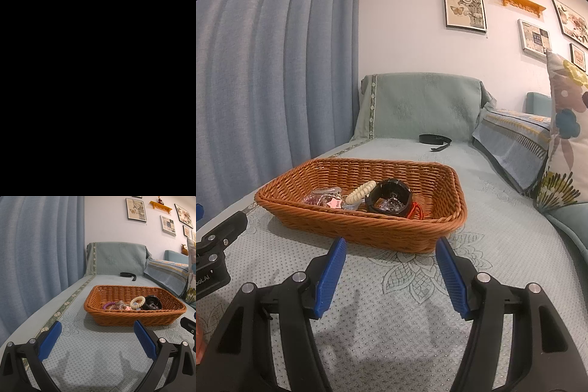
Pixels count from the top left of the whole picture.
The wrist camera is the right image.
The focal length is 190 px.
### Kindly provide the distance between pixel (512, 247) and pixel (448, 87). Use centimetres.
~106.1 cm

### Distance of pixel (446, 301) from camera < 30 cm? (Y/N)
Y

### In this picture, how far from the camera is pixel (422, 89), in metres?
~1.003 m

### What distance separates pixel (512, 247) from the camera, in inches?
~8.7 in

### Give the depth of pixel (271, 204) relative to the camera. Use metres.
~0.201 m

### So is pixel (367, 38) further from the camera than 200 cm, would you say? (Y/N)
N

